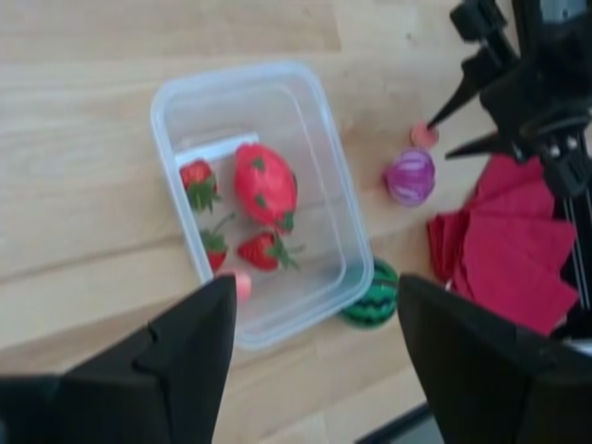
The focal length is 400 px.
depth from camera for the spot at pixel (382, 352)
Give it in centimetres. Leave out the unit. 40.0
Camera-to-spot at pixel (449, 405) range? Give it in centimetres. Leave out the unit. 8.1
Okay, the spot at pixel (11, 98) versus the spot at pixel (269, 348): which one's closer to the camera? spot at pixel (11, 98)
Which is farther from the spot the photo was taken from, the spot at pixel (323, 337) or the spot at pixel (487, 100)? spot at pixel (323, 337)
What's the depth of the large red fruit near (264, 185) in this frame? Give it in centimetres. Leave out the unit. 29.8
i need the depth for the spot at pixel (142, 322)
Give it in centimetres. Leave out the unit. 29.7
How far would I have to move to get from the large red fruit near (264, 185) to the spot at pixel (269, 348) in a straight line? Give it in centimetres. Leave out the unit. 14.4
